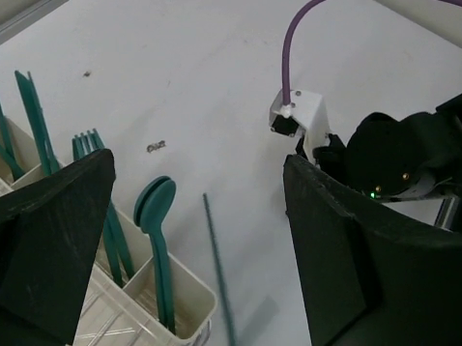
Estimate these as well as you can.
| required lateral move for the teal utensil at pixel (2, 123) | left |
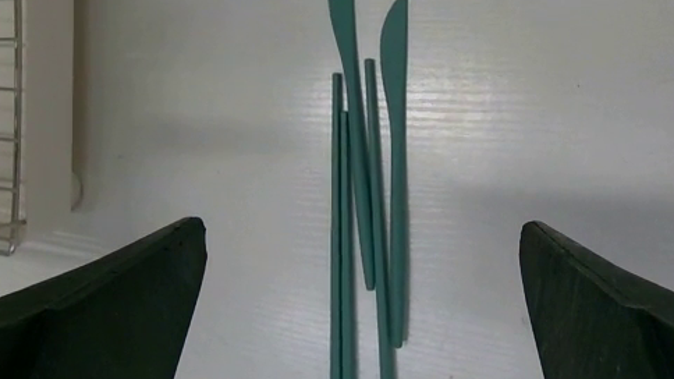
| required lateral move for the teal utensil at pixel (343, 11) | left |
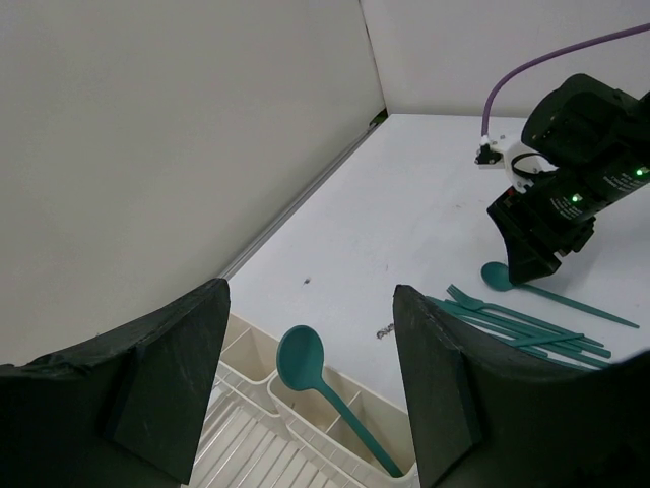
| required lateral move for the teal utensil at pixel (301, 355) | left |
